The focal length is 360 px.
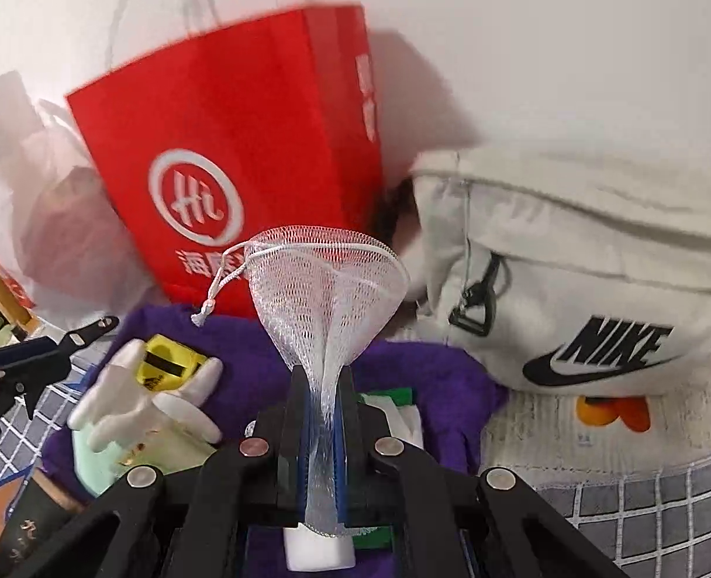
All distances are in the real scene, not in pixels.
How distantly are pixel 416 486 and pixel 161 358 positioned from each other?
0.303 metres

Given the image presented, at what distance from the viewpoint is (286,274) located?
155 millimetres

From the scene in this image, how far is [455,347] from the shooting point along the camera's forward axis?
10.42 inches

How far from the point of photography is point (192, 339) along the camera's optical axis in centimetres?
32.2

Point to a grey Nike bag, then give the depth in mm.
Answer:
[583,267], 199 mm

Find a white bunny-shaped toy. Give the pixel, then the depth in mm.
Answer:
(138, 401), 241 mm

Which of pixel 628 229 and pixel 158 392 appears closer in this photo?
pixel 628 229

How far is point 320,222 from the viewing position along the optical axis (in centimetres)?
23.8

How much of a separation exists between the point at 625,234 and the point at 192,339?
37.3cm

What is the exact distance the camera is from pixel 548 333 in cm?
22.2

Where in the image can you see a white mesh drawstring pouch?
(326, 284)

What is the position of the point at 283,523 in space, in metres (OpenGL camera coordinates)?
(-0.014, -0.052, -0.066)

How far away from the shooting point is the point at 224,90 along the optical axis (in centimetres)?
18.2

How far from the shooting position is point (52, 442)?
218 mm

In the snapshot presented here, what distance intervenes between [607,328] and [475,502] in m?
0.203

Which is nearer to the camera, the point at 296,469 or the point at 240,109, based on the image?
the point at 296,469

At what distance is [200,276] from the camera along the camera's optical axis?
30.8 cm

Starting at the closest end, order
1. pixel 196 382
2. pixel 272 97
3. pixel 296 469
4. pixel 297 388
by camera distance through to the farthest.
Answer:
1. pixel 296 469
2. pixel 297 388
3. pixel 272 97
4. pixel 196 382

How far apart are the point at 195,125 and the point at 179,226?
3.87 inches

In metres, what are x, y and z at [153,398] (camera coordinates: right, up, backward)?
(-0.162, -0.091, -0.250)
